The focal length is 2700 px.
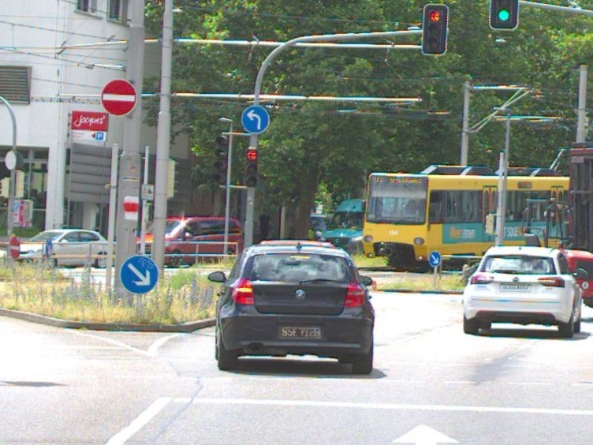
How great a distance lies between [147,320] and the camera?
40.6m

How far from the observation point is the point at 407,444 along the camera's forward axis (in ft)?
64.4

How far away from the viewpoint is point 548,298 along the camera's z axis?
43794mm

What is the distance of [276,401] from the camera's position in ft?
78.6

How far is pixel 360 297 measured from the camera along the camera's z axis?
29.2m
